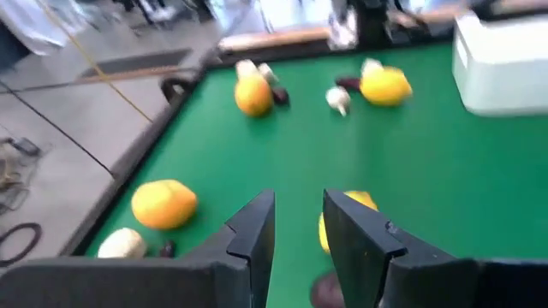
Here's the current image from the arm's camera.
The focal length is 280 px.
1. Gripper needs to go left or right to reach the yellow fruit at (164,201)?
Left
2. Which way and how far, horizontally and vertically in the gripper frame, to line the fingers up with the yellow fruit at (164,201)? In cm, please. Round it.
14 centimeters left and 10 centimeters down
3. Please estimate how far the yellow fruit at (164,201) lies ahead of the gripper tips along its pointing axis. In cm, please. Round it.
18 centimeters
